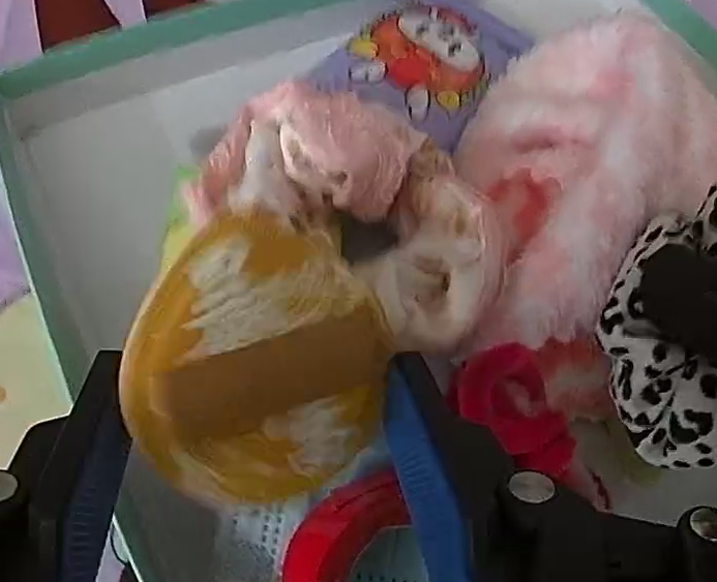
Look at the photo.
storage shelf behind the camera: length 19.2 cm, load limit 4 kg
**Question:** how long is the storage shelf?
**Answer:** 19.2 cm

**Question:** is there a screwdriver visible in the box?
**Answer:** No, none visible.

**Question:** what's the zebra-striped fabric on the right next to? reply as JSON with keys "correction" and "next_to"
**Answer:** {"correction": "the fabric on the right is black-and-white spotted, not zebra-striped", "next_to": "pink fluffy fabric"}

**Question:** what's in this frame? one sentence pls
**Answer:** A gripper with blue-lined jaws is around a rounded amber-and-white item with a brown band, over a green-rimmed box holding pink fluffy fabric, scrunchie-like items, a red ring and a purple item with a cartoon on it.

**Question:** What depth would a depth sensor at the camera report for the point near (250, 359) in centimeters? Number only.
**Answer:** 10.8

